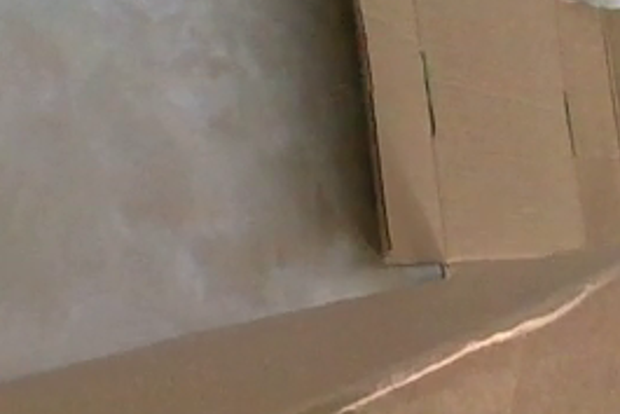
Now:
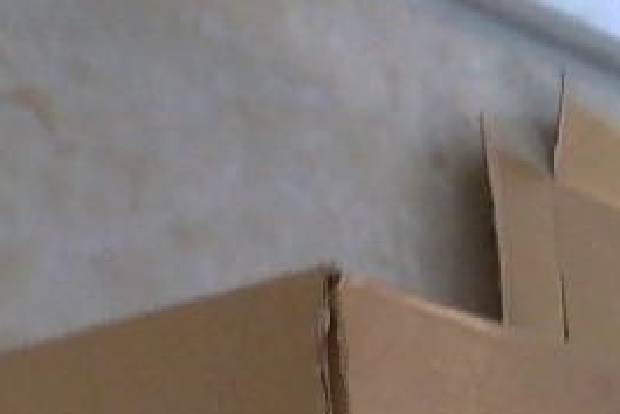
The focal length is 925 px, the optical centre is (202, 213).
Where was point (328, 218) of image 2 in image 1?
[133, 17]
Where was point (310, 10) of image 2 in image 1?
out of view
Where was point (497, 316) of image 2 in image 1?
[356, 119]
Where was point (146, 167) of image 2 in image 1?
out of view
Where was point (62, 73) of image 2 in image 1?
out of view
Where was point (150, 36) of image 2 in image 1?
out of view
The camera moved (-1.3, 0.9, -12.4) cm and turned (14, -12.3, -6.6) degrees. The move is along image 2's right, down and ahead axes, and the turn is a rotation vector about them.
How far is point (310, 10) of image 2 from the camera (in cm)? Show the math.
In image 1: out of view, so can't triangulate
Depth by eye: about 44.6 cm
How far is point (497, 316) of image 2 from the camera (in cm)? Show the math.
In image 1: (356, 119)
Lens distortion: small
Corrected for the turn = (356, 119) rotated by (-14, 12.3, 6.6) degrees = (571, 380)
Parallax in x = 571 - 497 = 74 px
Pixels from centre = 571 - 202 = 369 px
Depth = (focal length * move right - pixels from centre * move ahead) / parallax = (925 * (-1.3) - 369 * (-12.4)) / 74 = (-1202.5 - (-4575.6)) / 74 = 3373.1 / 74 = 45.6 cm
